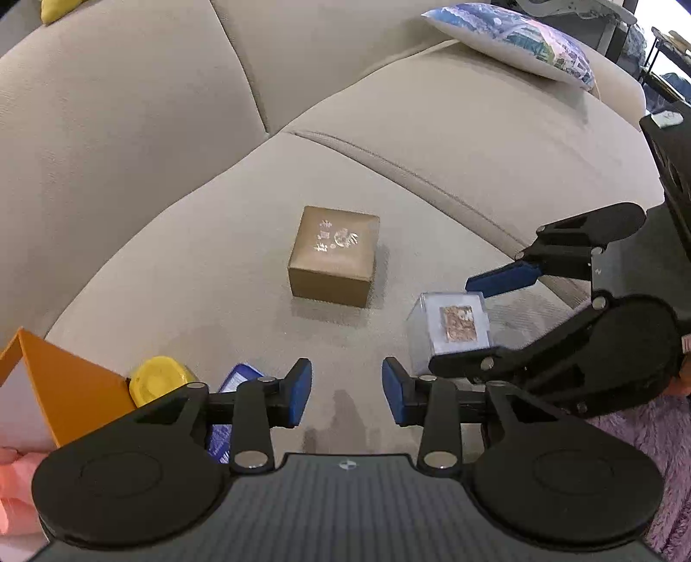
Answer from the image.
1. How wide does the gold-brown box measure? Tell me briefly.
About 0.061 m, judging by the image.
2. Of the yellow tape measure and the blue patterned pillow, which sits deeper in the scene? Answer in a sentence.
That's the blue patterned pillow.
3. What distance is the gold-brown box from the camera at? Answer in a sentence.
That's 0.234 m.
